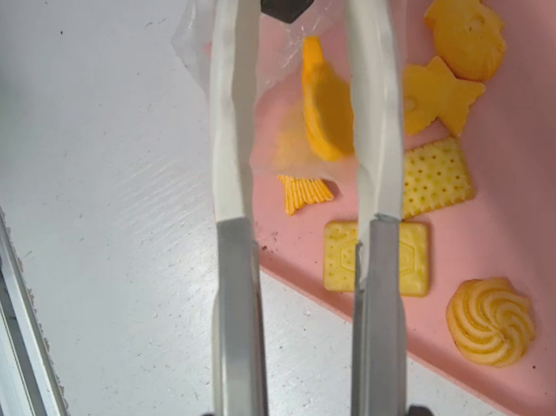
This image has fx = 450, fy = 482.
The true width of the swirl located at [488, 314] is 1.5 in.
